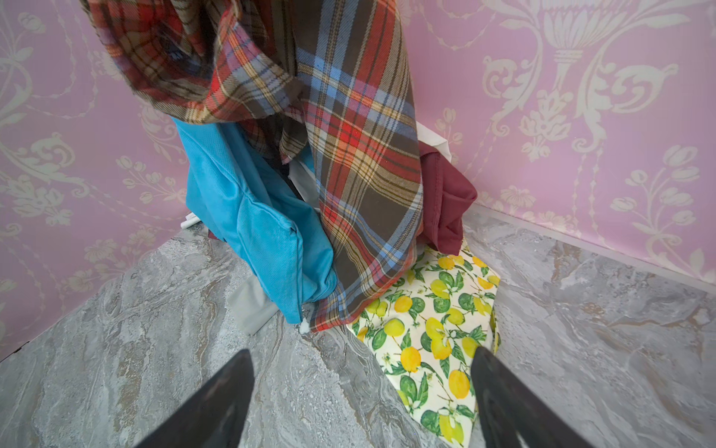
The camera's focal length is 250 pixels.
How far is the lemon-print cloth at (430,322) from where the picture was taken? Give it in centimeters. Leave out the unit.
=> 29
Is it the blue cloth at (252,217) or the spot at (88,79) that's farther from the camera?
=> spot at (88,79)
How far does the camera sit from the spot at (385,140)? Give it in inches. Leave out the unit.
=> 8
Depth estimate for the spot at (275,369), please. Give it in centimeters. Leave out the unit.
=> 32
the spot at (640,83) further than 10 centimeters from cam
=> yes
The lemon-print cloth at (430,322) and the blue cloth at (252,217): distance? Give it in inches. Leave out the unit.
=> 9
